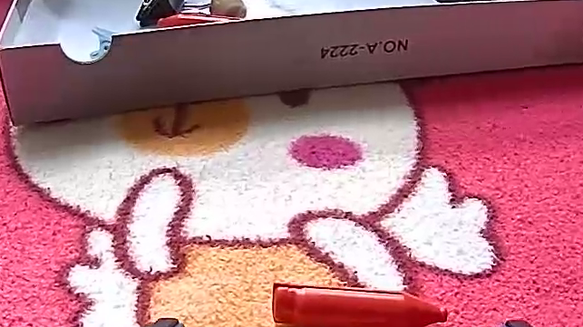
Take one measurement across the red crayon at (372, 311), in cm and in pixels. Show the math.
Physical size ≈ 4.7 cm
Opposite edges: (271, 305), (448, 316)
Apparent size = √((448 − 271)² + (316 − 305)²) = 177 px
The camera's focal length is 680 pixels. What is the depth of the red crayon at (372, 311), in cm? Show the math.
Distance from the camera = focal length × physical size ÷ apparent size = 680 × 4.7 ÷ 177 = 18.1 cm
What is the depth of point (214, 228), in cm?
21.1
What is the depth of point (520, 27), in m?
0.289
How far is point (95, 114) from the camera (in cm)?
26.1
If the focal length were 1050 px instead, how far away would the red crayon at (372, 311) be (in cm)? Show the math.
Distance from the camera = focal length × physical size ÷ apparent size = 1050 × 4.7 ÷ 177 = 27.9 cm
